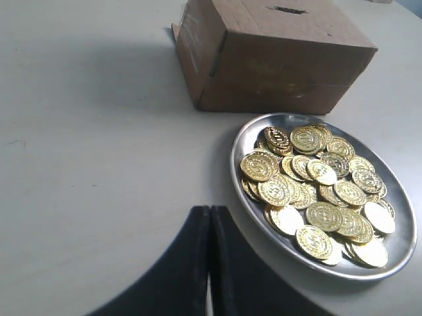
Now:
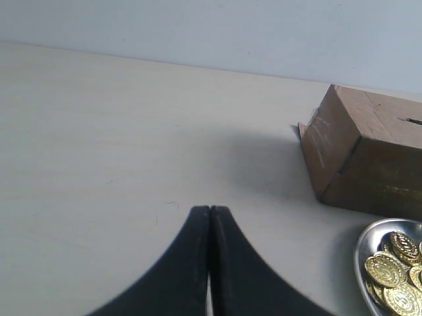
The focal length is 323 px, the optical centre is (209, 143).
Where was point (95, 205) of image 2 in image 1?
out of view
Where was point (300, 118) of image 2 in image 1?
[172, 18]
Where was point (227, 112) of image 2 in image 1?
[85, 18]
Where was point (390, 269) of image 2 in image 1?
[264, 164]
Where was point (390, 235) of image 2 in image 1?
[265, 131]
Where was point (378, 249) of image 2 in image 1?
[253, 147]
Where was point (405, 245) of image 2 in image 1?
[278, 137]
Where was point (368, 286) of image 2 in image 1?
[244, 184]
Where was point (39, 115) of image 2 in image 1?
out of view
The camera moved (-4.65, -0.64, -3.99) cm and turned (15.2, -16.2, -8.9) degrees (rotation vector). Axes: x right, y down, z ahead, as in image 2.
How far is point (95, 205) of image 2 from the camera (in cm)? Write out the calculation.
Same point in image 1: out of view, so can't triangulate
Depth by eye ~ 33.3 cm
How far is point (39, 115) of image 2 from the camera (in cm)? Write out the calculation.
Same point in image 1: out of view, so can't triangulate
Depth by eye ~ 43.9 cm
